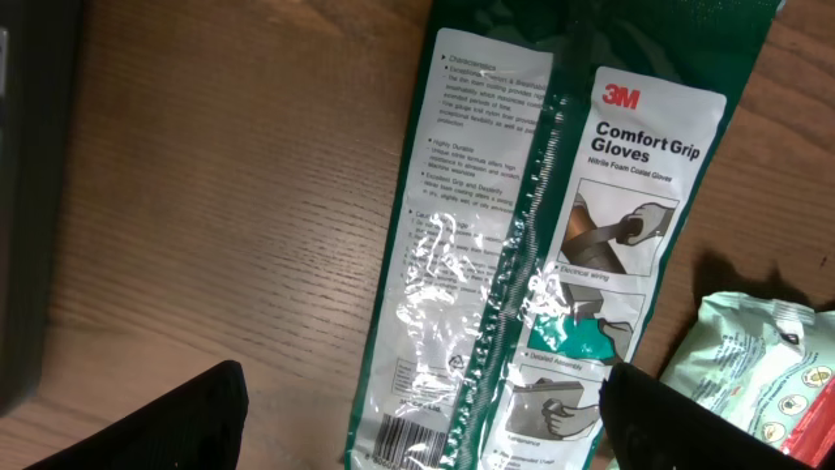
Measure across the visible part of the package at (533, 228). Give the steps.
Actual size ≈ 13.0 cm
Edges: (394, 201), (667, 254)
Size in pixels = √((667 − 394)² + (254 − 201)²) = 278 px
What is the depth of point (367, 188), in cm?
20.8
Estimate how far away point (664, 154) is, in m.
0.184
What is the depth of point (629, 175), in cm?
18.5
